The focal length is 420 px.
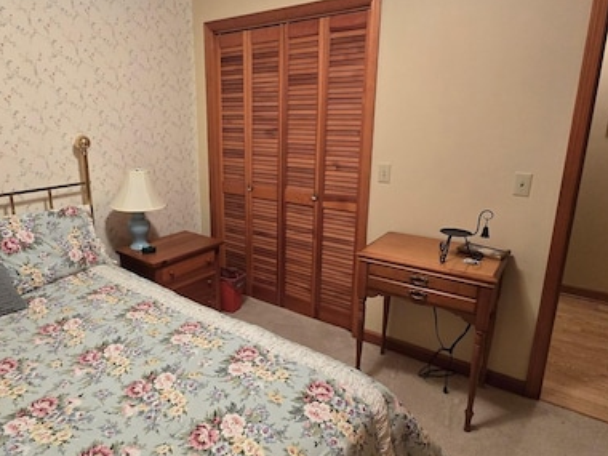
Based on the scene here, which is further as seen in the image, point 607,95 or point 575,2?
point 607,95

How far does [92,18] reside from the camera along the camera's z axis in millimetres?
2299

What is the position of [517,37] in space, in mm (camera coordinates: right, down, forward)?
(947, -871, 2034)

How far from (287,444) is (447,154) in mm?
1716

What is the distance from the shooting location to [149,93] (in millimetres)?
2737

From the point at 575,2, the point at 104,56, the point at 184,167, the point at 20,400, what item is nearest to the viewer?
the point at 20,400

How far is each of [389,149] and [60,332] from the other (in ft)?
6.25

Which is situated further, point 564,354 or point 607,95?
point 607,95

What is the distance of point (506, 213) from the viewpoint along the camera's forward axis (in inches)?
87.4

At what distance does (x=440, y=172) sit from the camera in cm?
233

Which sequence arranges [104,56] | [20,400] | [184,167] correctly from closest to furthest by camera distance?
[20,400] → [104,56] → [184,167]

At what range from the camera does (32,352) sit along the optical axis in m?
1.40

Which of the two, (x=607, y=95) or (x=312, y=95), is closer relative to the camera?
(x=312, y=95)

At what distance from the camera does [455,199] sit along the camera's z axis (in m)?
2.33

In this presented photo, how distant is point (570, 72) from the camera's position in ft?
6.45

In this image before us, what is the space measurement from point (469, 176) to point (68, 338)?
2025 mm

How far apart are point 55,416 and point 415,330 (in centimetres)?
202

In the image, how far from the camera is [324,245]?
281 cm

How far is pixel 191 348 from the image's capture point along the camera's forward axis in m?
1.48

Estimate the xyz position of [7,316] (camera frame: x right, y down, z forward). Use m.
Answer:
(-1.29, 0.38, 1.64)

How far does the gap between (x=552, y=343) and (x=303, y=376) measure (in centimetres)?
219

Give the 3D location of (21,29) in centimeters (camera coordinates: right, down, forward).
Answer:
(-151, -106, 199)

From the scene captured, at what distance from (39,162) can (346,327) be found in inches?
85.3
